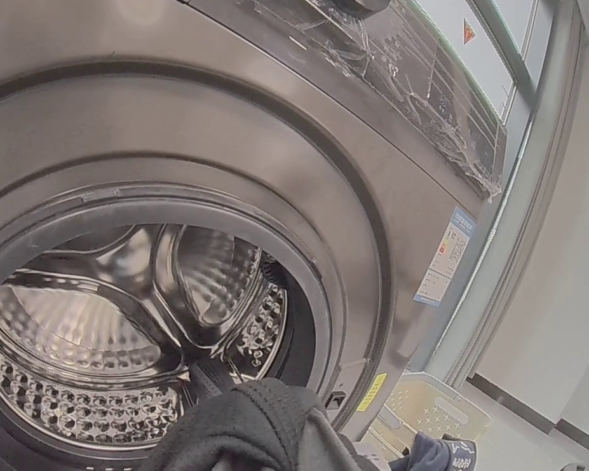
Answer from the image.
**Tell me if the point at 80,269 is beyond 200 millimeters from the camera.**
yes

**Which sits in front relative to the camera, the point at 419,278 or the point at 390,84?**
the point at 390,84

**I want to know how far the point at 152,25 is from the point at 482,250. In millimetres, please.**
2184 millimeters

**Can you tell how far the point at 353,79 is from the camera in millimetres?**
214 millimeters

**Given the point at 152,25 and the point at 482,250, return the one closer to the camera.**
the point at 152,25

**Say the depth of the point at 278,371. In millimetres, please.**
344 millimeters

